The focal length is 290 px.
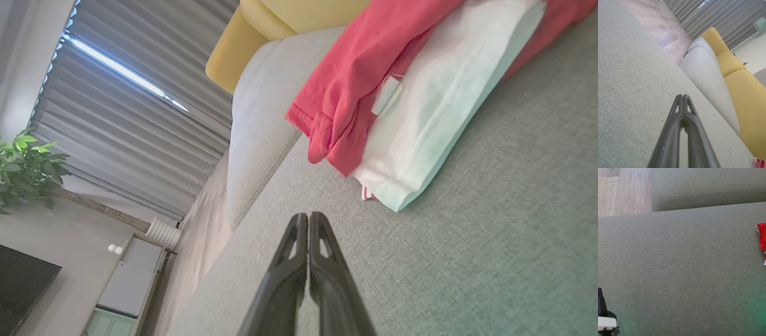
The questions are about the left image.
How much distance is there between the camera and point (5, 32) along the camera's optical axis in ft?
8.891

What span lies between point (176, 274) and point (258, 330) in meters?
2.866

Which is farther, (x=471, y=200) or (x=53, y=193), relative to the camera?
(x=53, y=193)

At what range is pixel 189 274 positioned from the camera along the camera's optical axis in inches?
84.10

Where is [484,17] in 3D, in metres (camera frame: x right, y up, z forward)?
(0.097, 0.079, 0.153)

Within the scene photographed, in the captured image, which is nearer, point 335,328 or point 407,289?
point 335,328

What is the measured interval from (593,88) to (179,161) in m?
3.997

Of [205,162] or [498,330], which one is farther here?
[205,162]

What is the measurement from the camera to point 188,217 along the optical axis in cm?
366.3

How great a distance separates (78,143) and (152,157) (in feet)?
2.672

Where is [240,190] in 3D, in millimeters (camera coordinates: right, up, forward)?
(-139, -53, 677)

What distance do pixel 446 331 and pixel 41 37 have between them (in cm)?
417.8

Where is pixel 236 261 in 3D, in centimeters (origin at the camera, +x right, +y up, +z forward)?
(-7.7, -11.5, 34.6)

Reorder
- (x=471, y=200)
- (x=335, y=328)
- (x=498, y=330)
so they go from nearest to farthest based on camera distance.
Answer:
(x=335, y=328) → (x=498, y=330) → (x=471, y=200)

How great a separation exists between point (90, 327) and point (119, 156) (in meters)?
2.250

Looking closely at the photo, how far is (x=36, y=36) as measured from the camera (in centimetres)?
299.2

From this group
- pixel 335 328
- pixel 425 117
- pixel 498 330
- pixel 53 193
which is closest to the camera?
pixel 335 328

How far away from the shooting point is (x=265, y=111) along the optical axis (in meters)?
0.761

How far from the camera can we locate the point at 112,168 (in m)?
3.629

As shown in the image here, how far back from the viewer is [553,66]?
0.474 feet

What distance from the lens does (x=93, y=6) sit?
10.034 feet

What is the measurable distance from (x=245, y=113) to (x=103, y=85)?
3.076 metres

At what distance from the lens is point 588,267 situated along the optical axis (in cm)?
9.4
